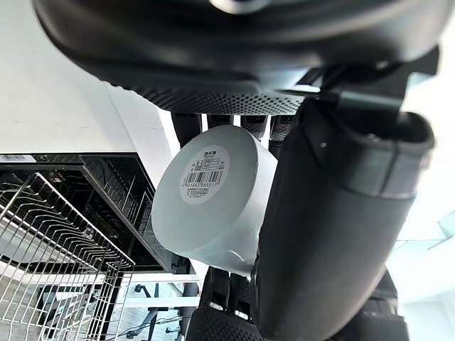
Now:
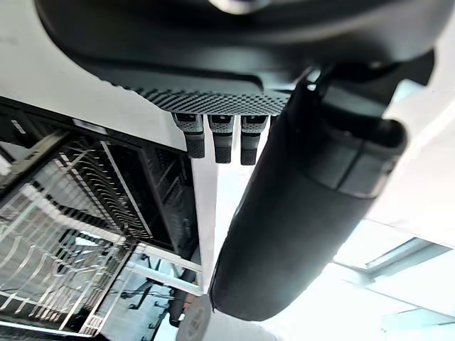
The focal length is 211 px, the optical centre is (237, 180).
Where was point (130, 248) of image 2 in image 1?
[113, 283]
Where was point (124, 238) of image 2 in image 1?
[102, 275]
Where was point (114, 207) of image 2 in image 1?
[81, 245]
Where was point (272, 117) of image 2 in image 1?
on the gripper
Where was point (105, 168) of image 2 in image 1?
[53, 203]
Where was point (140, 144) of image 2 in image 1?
[78, 161]
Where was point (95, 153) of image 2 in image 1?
[35, 189]
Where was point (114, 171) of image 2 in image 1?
[65, 204]
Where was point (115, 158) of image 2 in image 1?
[59, 188]
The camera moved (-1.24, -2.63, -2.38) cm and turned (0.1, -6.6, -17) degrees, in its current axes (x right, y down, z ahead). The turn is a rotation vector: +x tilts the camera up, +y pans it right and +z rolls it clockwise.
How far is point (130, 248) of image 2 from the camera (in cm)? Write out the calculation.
Same point in image 1: (113, 283)
Lens distortion: small
With the camera's turn undone = (113, 283) rotated by (-0.1, 6.6, 17) degrees = (121, 242)
Shift in x = 121 − 130 = -9 px, too small to triangulate
Estimated depth ≈ 73.7 cm
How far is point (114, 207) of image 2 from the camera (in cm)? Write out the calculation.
Same point in image 1: (81, 245)
Lens distortion: small
With the camera's turn undone = (81, 245) rotated by (-0.1, 6.6, 17) degrees = (105, 199)
Shift in x = 105 − 114 = -9 px, too small to triangulate
Estimated depth ≈ 61.0 cm
